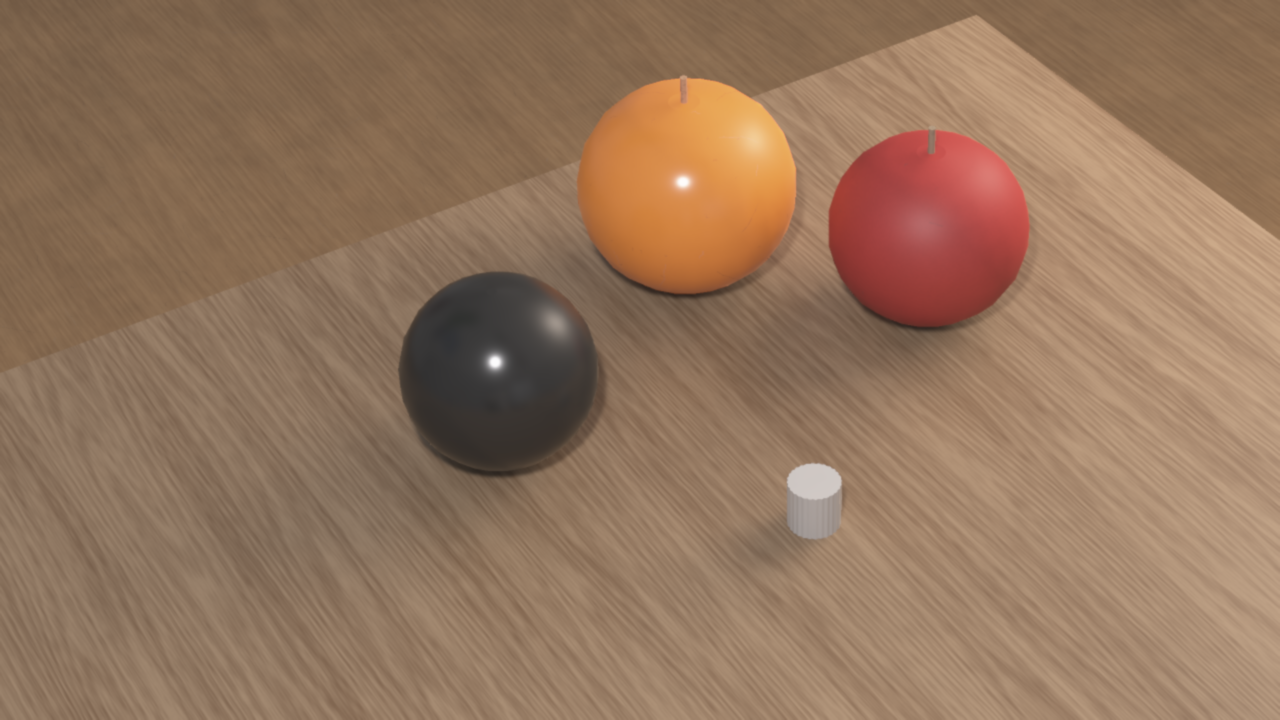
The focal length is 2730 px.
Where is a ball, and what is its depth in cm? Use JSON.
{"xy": [498, 371], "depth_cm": 87.7}
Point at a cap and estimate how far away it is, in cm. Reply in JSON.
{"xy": [814, 501], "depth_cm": 88.0}
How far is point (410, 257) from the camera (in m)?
1.02
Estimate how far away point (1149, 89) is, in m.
2.29
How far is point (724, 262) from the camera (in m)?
0.96
